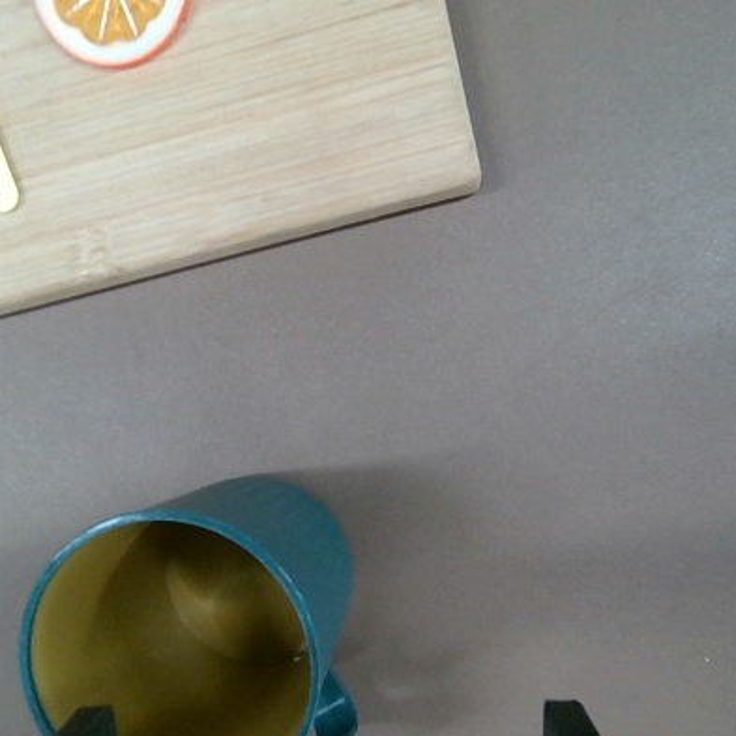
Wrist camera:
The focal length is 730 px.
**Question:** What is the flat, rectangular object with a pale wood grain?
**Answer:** A wooden board

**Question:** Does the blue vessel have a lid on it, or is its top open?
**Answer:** Its top is open

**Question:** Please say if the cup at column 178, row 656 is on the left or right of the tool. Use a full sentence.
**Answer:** Relative to the end effector, the cup at column 178, row 656 falls on the left.

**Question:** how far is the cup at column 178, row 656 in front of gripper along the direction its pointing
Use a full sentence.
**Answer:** Looking down the gripper's axis, the fingertips are behind the cup at column 178, row 656 by 9.6 centimeters.

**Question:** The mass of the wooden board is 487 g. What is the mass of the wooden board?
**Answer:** The mass of the wooden board is 487 g.

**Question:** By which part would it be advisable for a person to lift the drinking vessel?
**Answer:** By its handle

